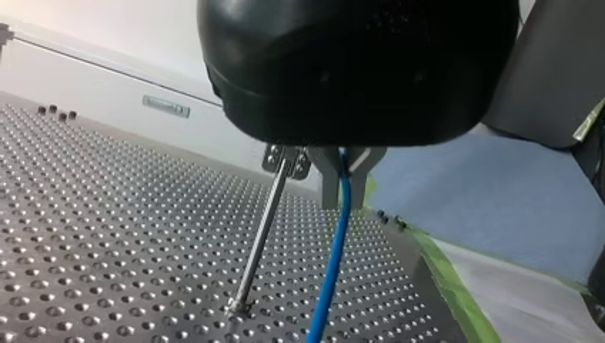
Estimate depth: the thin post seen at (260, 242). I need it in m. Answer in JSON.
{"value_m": 0.297}

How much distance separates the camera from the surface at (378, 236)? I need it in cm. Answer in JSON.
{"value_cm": 58.4}

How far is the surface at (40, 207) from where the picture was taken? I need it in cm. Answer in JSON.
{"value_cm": 35.3}

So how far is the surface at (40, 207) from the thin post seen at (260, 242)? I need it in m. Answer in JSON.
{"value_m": 0.194}

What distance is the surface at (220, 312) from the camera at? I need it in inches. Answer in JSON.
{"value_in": 11.7}

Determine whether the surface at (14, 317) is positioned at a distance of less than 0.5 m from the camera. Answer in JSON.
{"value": true}

